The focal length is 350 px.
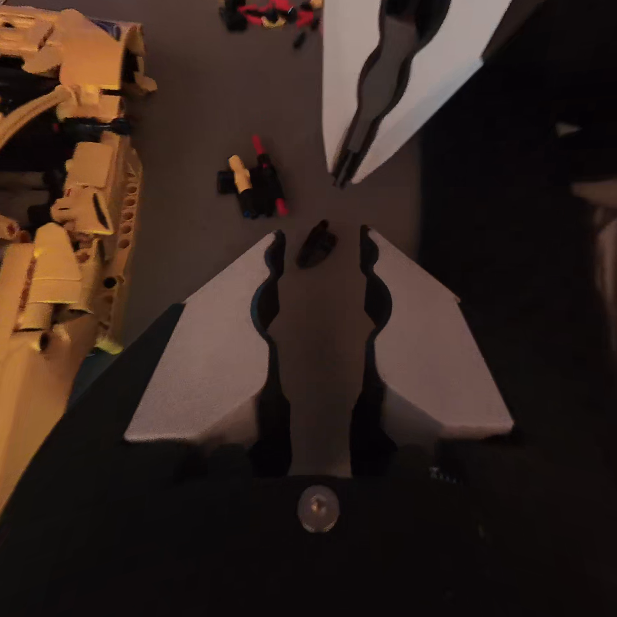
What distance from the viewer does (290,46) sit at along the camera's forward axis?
24.5cm

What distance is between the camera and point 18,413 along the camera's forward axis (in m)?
0.11

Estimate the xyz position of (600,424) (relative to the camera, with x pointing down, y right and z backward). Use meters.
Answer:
(0.051, 0.133, -0.159)

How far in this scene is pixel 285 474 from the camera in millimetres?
156

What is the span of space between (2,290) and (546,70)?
0.29 metres

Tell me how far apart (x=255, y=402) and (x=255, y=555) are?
26 millimetres

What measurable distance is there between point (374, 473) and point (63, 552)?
127 millimetres

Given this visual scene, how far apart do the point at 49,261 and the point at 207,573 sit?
11.6cm

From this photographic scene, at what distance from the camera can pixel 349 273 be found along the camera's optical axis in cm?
18.9

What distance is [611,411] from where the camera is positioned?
6.38 inches

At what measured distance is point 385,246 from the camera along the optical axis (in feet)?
0.38

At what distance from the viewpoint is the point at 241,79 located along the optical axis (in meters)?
0.23

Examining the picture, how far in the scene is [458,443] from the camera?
6.5cm

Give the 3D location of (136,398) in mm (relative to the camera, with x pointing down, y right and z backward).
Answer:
(17, -34, -74)

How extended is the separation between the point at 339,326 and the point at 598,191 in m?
0.22

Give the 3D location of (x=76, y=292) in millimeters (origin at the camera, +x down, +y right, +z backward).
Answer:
(-7, -78, -123)

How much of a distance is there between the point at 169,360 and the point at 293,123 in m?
0.19

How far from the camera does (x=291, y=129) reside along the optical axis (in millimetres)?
217
